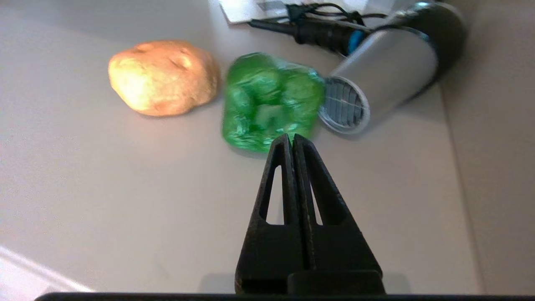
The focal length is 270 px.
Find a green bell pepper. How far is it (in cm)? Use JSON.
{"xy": [271, 107], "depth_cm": 18.5}
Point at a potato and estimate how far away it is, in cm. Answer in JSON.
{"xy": [164, 77], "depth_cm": 21.6}
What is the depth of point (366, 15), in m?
0.384
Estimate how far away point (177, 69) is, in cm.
22.0
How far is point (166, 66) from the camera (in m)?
0.217
